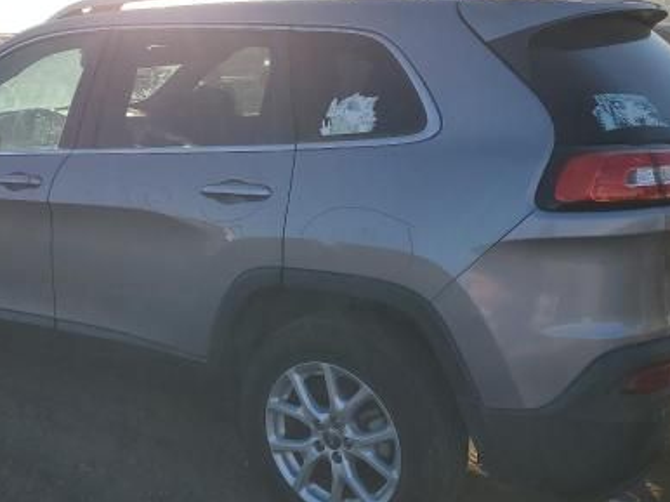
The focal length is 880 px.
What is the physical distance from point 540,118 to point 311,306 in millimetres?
974

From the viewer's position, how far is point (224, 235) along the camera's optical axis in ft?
9.90

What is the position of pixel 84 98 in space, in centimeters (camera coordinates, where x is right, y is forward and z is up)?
(-103, 354, 63)

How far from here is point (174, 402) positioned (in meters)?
4.14

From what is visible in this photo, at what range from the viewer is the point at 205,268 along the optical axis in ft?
10.2

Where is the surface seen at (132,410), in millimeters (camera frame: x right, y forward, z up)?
(-946, 4020, -748)

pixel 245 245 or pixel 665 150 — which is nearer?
pixel 665 150

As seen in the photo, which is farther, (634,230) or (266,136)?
(266,136)

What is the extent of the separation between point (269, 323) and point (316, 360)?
0.96 feet

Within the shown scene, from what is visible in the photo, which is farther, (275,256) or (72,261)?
(72,261)

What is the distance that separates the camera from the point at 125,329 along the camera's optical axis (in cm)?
341

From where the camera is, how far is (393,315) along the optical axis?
2.81 m

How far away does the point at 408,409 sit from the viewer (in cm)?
272

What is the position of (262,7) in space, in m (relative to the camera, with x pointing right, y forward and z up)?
(-0.26, 3.14, 0.86)

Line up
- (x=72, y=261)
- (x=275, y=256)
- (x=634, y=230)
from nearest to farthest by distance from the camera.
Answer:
(x=634, y=230) → (x=275, y=256) → (x=72, y=261)

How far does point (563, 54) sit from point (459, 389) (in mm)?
1048

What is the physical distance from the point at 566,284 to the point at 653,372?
0.35 meters

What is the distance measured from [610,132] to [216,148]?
1.34 meters

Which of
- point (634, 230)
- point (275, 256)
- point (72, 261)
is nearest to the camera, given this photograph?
point (634, 230)

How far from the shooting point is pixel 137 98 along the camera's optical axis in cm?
346

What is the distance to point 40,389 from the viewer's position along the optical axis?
423 centimetres

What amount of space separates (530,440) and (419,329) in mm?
467

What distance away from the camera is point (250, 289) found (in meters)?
2.99
